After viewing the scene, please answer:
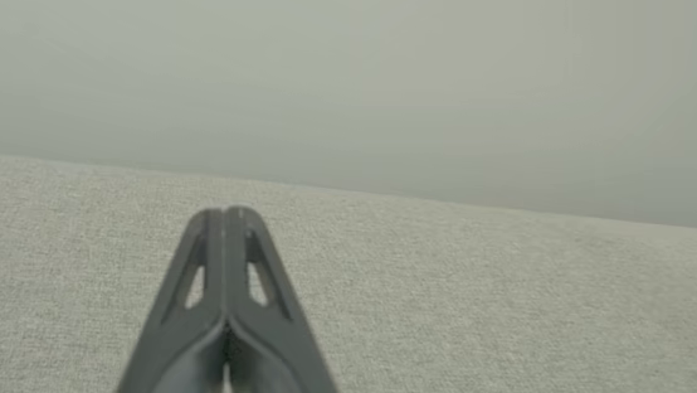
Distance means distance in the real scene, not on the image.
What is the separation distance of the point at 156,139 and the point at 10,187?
31.0 cm

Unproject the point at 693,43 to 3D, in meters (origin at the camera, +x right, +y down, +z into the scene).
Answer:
(0.365, -0.166, 0.757)

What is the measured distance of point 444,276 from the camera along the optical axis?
407 mm

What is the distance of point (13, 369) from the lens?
244mm

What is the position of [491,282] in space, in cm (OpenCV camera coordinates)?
(8.5, 5.3, 41.4)

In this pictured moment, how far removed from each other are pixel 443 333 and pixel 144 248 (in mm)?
172

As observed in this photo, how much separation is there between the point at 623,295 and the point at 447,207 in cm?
13.9

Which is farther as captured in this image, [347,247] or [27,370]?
[347,247]

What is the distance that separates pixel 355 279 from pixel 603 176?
54.1 cm

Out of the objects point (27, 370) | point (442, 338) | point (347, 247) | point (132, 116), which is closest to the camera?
point (27, 370)

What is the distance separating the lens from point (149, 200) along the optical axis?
399mm

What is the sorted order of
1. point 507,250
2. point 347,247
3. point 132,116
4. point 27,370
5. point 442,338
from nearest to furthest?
point 27,370 < point 442,338 < point 347,247 < point 507,250 < point 132,116

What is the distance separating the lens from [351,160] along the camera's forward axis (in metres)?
0.739

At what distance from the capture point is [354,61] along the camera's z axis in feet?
2.222

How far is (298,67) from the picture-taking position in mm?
667

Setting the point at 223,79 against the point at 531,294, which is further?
the point at 223,79

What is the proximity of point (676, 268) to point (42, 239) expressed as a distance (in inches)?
17.91

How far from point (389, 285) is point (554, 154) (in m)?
0.472

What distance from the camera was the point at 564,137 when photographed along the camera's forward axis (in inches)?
30.82

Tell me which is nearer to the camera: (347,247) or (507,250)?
(347,247)

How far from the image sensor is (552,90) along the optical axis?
0.747 m

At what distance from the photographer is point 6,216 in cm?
33.7

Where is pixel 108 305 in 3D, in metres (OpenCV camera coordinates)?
(-0.119, 0.055, 0.294)
